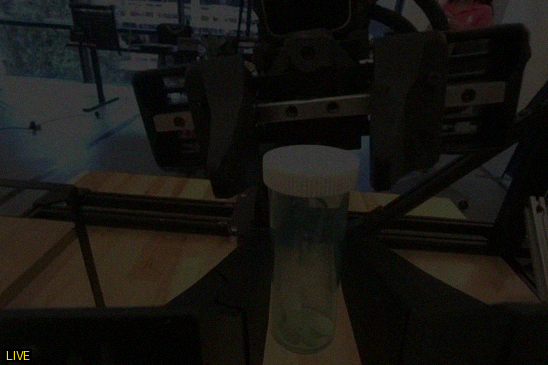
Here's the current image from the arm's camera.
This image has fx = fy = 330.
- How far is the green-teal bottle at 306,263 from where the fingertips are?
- 1.8 cm, roughly.
